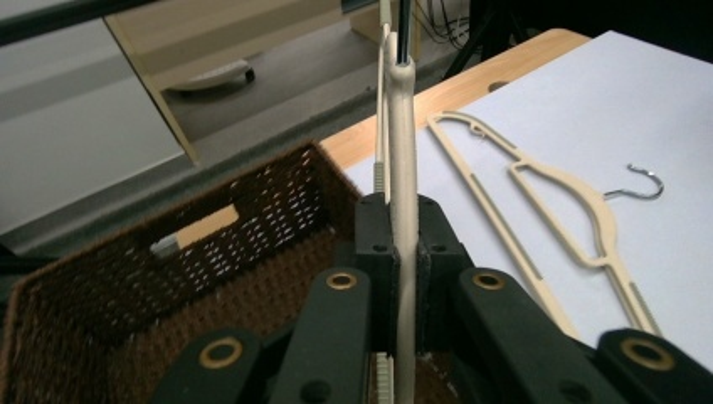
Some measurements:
The estimated depth of the wicker basket at [126, 278] from the camera is 31.5 cm.
Comparing how far pixel [685, 127] and pixel [298, 345] are from the camera, the farther is pixel [685, 127].
In camera coordinates, pixel [475, 93] has a depth of 59.3 cm.
Pixel [448, 260] has a depth from the camera of 7.5 cm.
Between the wicker basket at [126, 278] and pixel [52, 108], the distance is 110.8 cm.
Seen from the camera, pixel [59, 154] lies at a depth of 116.2 cm.
The camera is separated from pixel [332, 58] by 194.5 cm.
Relative to the camera, pixel [52, 108] sits at a depth of 108.8 cm.
